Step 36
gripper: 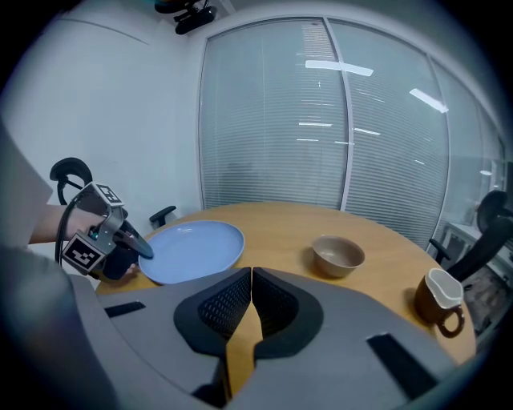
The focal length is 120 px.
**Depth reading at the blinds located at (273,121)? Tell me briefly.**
The blinds located at (273,121) sit 67.7 centimetres from the camera.

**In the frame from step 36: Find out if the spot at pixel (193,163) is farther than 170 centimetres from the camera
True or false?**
False

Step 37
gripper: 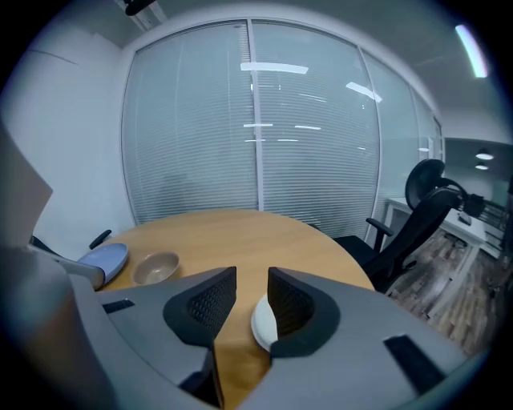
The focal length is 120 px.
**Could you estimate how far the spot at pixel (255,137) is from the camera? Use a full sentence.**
The spot at pixel (255,137) appears at a camera distance of 67.8 centimetres.

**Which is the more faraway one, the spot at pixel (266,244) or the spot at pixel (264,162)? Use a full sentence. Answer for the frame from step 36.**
Of the spot at pixel (266,244) and the spot at pixel (264,162), the camera is farther from the spot at pixel (264,162).

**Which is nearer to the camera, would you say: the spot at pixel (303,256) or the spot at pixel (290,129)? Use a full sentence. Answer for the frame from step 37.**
Checking the spot at pixel (303,256) against the spot at pixel (290,129), the one with less depth is the spot at pixel (303,256).

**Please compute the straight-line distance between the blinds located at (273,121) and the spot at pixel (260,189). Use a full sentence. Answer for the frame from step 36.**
A string stretched from the blinds located at (273,121) to the spot at pixel (260,189) would measure 46.6 centimetres.

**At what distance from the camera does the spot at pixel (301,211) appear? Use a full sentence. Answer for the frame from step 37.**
The distance from the camera to the spot at pixel (301,211) is 82.0 centimetres.

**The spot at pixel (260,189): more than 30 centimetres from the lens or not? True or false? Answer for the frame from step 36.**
True

